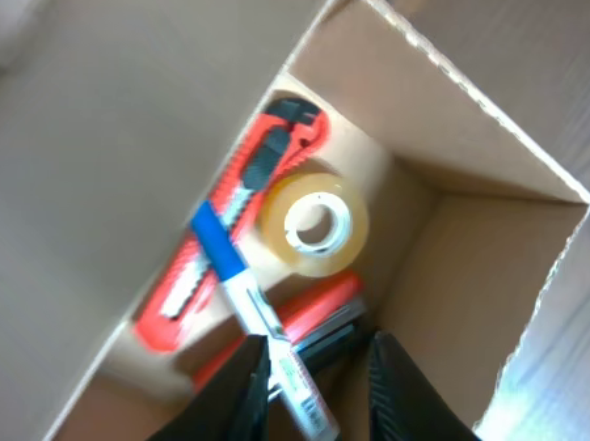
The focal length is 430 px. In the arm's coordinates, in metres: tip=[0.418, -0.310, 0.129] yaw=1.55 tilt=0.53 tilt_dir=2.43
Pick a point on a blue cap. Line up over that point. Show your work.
Blue cap: pixel (207, 225)
Going straight down, the gripper lands at: (228, 265)
Offset right in the image ≈ -0.009 m
Offset up in the image ≈ 0.019 m
Image right, in the arm's axes = (cos(yaw), sin(yaw)) = (cos(1.55), sin(1.55)) = (0.021, 1.000)
Image up, in the arm's axes = (-sin(yaw), cos(yaw)) = (-1.000, 0.021)
Move = offset right × image right + offset up × image up = -0.009 × (0.021, 1.000) + 0.019 × (-1.000, 0.021) = (-0.019, -0.009) m
New position = tip + move = (0.418, -0.310) + (-0.019, -0.009) = (0.399, -0.319) m
Length of the move = √((-0.019)² + (-0.009)²) = 0.021 m
Lined up before the move (within 0.02 m)? 0.021 ≥ 0.02, so no
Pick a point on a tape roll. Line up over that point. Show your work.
Tape roll: pixel (315, 196)
Going straight down, the gripper lands at: (228, 265)
Offset right in the image ≈ 0.046 m
Offset up in the image ≈ 0.032 m
Image right, in the arm's axes = (cos(yaw), sin(yaw)) = (cos(1.55), sin(1.55)) = (0.021, 1.000)
Image up, in the arm's axes = (-sin(yaw), cos(yaw)) = (-1.000, 0.021)
Move = offset right × image right + offset up × image up = 0.046 × (0.021, 1.000) + 0.032 × (-1.000, 0.021) = (-0.031, 0.047) m
New position = tip + move = (0.418, -0.310) + (-0.031, 0.047) = (0.387, -0.263) m
Length of the move = √((-0.031)² + 0.047²) = 0.056 m
Lined up before the move (within 0.02 m)? 0.056 ≥ 0.02, so no
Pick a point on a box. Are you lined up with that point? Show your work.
Box: pixel (64, 194)
Going straight down, the gripper lands at: (228, 265)
Offset right in the image ≈ -0.061 m
Offset up in the image ≈ 0.035 m
Image right, in the arm's axes = (cos(yaw), sin(yaw)) = (cos(1.55), sin(1.55)) = (0.021, 1.000)
Image up, in the arm's axes = (-sin(yaw), cos(yaw)) = (-1.000, 0.021)
Move = offset right × image right + offset up × image up = -0.061 × (0.021, 1.000) + 0.035 × (-1.000, 0.021) = (-0.036, -0.060) m
New position = tip + move = (0.418, -0.310) + (-0.036, -0.060) = (0.382, -0.370) m
Length of the move = √((-0.036)² + (-0.060)²) = 0.070 m
Lined up (within 0.02 m)? 0.070 ≥ 0.02, so no
